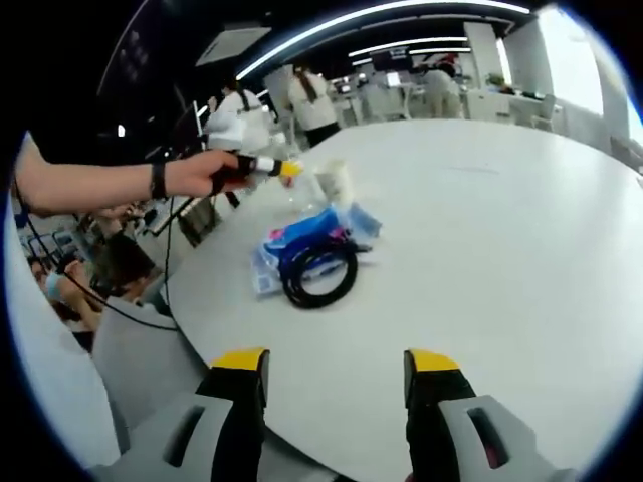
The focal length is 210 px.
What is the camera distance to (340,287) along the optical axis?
257 millimetres

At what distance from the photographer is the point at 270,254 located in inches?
12.58

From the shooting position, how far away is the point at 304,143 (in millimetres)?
2114

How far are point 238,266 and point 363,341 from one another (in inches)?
11.38

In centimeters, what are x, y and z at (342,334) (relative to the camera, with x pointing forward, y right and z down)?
(22.2, 1.2, 9.4)

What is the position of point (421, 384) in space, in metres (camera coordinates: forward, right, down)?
(0.070, 0.038, 0.056)

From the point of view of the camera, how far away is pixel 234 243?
0.47 m

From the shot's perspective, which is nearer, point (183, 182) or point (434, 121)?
point (183, 182)

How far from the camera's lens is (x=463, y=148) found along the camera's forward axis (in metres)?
0.47

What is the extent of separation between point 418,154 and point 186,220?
158.2 centimetres

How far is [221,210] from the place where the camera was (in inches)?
68.33

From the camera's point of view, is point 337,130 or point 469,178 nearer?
point 469,178

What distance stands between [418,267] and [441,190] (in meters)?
0.20

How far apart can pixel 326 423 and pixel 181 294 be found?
422 mm

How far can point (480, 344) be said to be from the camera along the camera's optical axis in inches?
6.11

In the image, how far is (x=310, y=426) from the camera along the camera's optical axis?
0.500 ft

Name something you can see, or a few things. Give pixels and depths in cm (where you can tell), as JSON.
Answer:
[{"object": "blue packet", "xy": [301, 236], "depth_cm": 31.9}, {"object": "black coiled cable", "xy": [322, 273]}, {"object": "cup-like bowl", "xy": [335, 181], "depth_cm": 37.7}]
